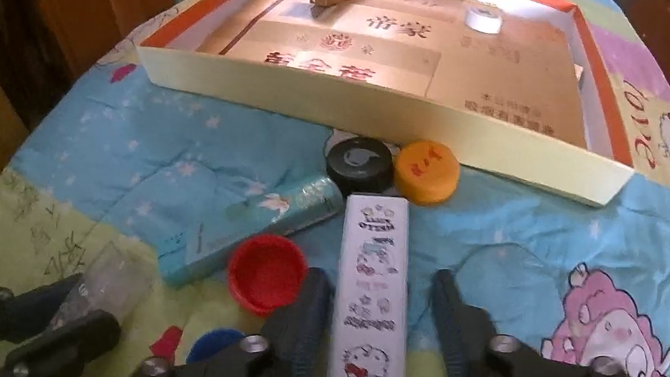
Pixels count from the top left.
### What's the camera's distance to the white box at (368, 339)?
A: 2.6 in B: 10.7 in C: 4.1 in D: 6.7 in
C

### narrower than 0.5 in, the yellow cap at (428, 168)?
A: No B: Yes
A

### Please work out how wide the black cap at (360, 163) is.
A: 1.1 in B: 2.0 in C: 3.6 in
A

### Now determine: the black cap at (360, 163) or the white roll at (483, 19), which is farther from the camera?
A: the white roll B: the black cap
A

